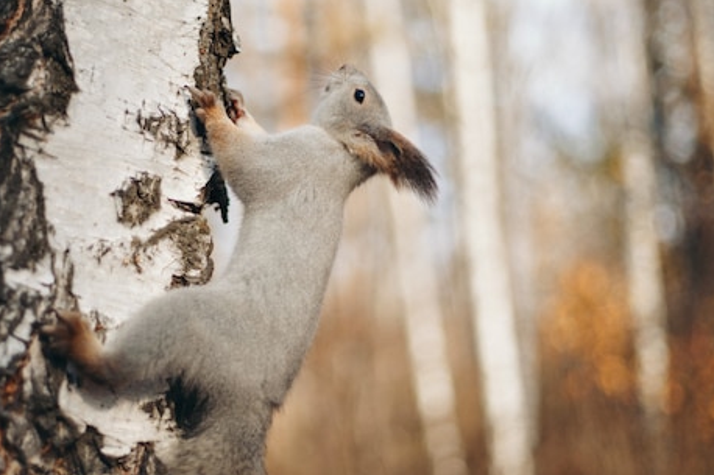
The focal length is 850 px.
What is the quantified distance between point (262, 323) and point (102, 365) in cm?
61

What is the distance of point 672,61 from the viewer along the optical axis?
18338 millimetres

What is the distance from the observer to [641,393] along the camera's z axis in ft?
33.0

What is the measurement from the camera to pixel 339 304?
10807mm

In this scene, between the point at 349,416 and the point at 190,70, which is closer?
the point at 190,70

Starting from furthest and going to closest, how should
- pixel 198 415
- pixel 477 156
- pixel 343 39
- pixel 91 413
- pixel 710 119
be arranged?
pixel 710 119 → pixel 343 39 → pixel 477 156 → pixel 198 415 → pixel 91 413

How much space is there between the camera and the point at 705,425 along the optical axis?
8.62 m

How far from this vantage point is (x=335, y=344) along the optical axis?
1029 cm

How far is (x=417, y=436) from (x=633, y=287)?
153 inches

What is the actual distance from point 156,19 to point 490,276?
22.2ft

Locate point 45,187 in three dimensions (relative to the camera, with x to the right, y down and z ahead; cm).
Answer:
(-65, -10, 175)

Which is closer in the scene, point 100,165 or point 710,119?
point 100,165

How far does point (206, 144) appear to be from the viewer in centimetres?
236

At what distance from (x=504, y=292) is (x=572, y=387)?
1.41 metres

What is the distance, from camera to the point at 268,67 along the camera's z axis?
1470 centimetres

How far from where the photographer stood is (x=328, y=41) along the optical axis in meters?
12.1

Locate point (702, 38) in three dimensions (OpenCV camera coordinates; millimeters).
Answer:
(5510, -3188, 13920)

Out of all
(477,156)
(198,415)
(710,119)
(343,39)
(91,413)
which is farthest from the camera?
(710,119)

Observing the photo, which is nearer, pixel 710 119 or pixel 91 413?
pixel 91 413

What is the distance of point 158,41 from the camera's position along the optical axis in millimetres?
2043

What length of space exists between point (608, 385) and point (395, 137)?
7383mm

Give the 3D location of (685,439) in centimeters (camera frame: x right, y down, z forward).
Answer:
(296, 183, 783)

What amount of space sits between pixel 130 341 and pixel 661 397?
29.2 feet
